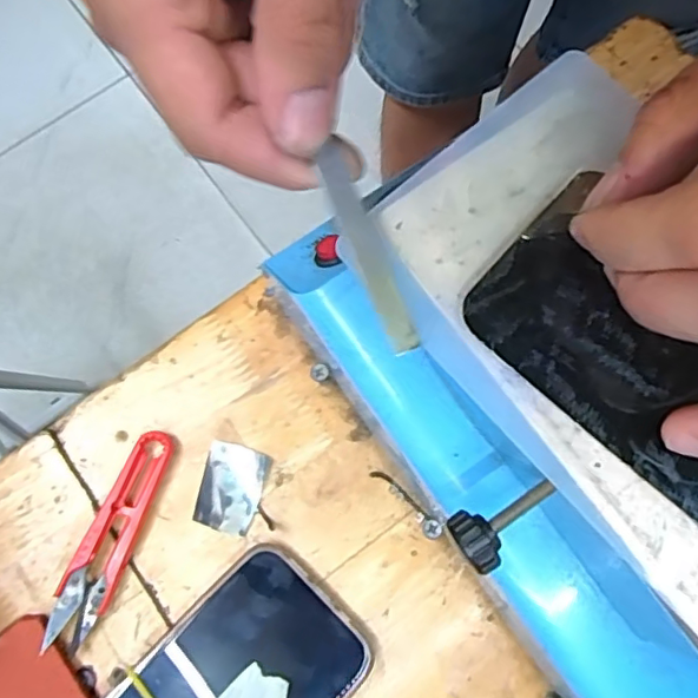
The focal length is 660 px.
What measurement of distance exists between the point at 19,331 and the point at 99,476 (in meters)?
0.848

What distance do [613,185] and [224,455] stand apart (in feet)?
0.686

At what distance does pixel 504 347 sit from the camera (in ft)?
0.617

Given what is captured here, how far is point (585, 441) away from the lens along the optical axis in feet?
0.596

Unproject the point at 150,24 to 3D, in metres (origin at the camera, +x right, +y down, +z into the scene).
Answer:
(-0.049, -0.080, 0.163)

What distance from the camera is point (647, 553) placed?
17.3 centimetres

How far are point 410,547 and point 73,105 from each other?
115.7cm

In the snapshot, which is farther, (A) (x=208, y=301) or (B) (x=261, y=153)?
(A) (x=208, y=301)

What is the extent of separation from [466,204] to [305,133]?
54 mm

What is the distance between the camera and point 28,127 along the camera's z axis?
1.164 metres

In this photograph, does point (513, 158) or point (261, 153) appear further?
point (513, 158)

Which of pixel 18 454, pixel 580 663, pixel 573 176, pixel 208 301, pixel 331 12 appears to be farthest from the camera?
pixel 208 301

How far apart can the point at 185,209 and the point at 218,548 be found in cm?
91.4

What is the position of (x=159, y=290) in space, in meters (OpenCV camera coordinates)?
(-0.312, -0.096, 1.088)

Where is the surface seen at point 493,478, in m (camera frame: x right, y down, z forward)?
(0.051, 0.046, 0.233)

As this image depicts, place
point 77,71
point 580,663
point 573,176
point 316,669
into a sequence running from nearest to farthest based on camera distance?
point 573,176
point 580,663
point 316,669
point 77,71

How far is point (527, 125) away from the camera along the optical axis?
8.19 inches

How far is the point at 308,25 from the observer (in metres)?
0.168

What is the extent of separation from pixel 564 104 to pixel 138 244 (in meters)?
0.995

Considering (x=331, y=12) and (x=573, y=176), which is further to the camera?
(x=573, y=176)

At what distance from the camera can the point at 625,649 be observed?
0.218m

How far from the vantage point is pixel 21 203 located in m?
1.116

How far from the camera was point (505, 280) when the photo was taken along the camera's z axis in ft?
0.630
